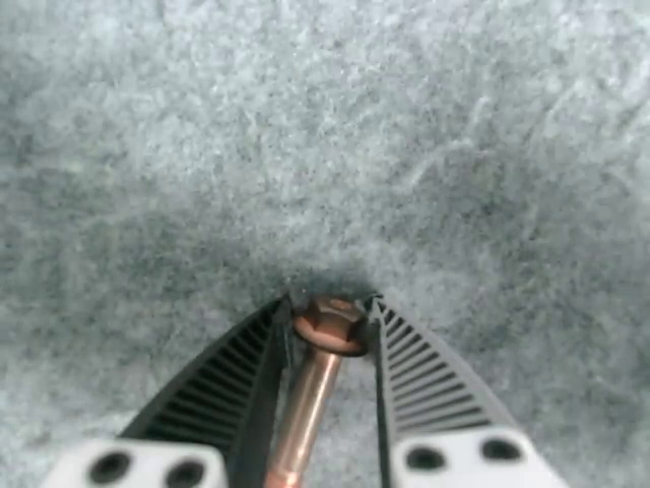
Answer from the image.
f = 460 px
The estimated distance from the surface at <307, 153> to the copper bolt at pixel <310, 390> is 6.1 cm.
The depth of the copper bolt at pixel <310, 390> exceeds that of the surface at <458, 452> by 4.4 cm.
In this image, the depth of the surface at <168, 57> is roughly 11.4 cm.
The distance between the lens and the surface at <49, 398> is 12.4 cm.
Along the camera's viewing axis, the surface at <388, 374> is 9.5 cm out.
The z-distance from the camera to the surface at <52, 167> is 11.7 cm.
